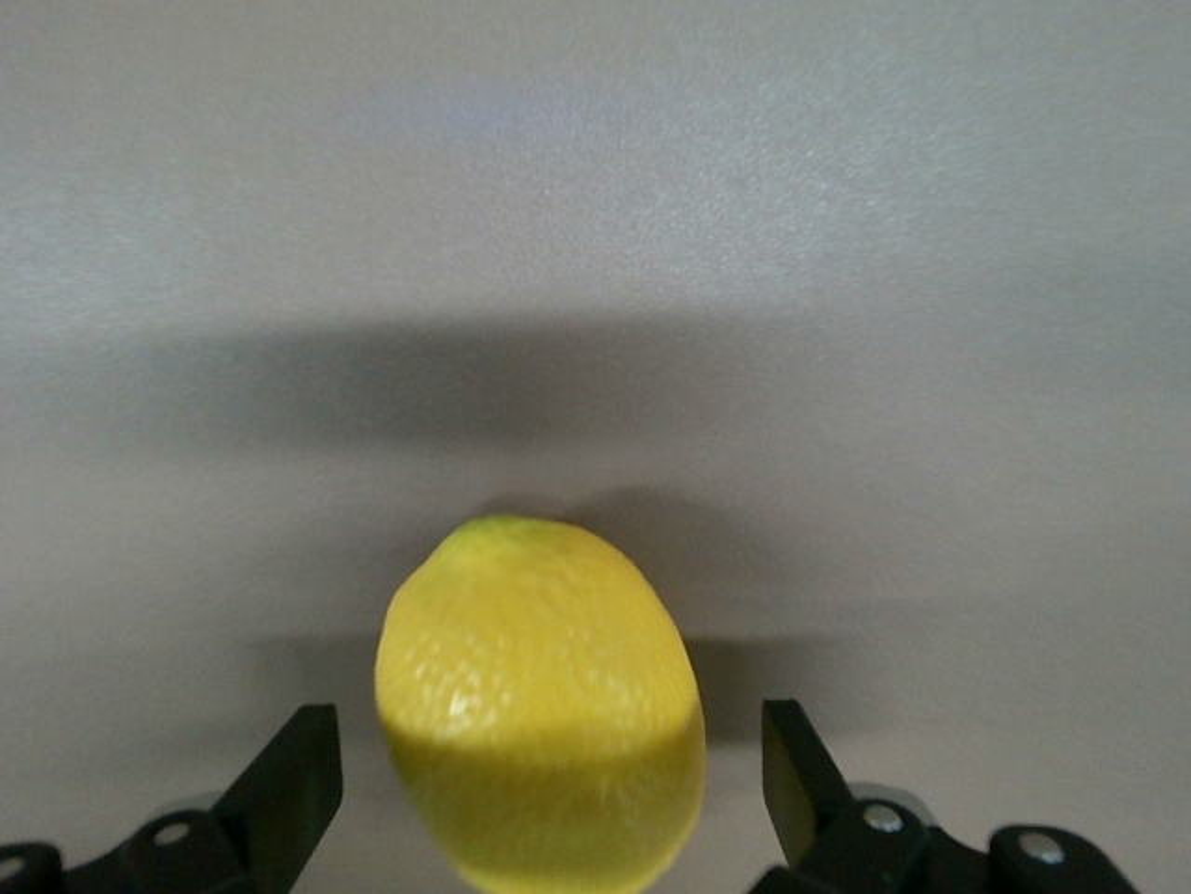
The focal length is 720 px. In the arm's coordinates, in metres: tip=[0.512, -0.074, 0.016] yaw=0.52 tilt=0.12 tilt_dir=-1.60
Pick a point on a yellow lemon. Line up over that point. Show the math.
Yellow lemon: pixel (540, 704)
Where the gripper would land: (552, 712)
Offset right in the image ≈ 0.001 m
Offset up in the image ≈ 0.020 m
Image right, in the arm's axes = (cos(yaw), sin(yaw)) = (cos(0.52), sin(0.52)) = (0.868, 0.497)
Image up, in the arm's axes = (-sin(yaw), cos(yaw)) = (-0.497, 0.868)
Move = offset right × image right + offset up × image up = 0.001 × (0.868, 0.497) + 0.020 × (-0.497, 0.868) = (-0.009, 0.018) m
New position = tip + move = (0.512, -0.074) + (-0.009, 0.018) = (0.503, -0.056) m
Length of the move = √((-0.009)² + 0.018²) = 0.02012 m
Lined up to begin with (within 0.02 m)? 0.02012 ≥ 0.02, so no
